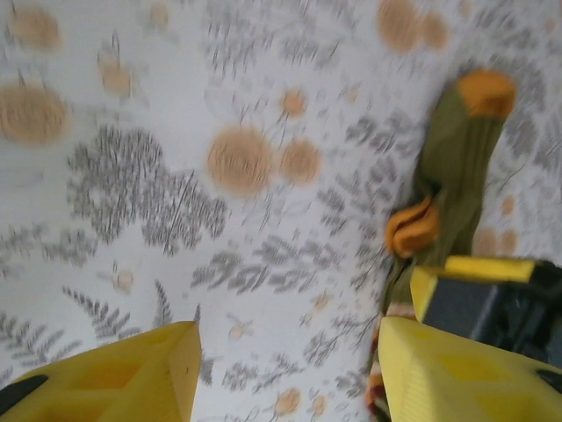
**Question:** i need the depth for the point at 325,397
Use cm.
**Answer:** 24.5 cm

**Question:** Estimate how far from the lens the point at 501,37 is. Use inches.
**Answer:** 13.0 in

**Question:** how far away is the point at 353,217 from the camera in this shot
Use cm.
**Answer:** 25.1 cm

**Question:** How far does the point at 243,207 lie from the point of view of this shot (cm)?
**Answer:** 21.0 cm

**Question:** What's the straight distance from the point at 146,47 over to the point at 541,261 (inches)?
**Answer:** 11.5 in

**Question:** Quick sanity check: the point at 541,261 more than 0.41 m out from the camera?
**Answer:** no

